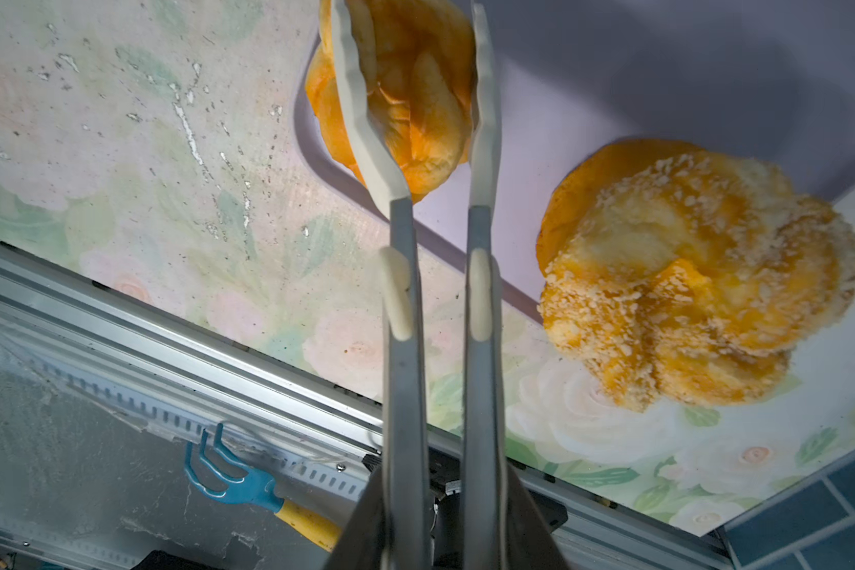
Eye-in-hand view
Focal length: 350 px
Query: If a tool sits on the left side of the sugar-speckled twist in the camera's view and pushes it sideways, will the sugar-speckled twist move away from the gripper?
Result: yes
Query: If this photo were rotated 90 degrees clockwise, would the sugar-speckled twist end up nearer the bottom or top?
Result: bottom
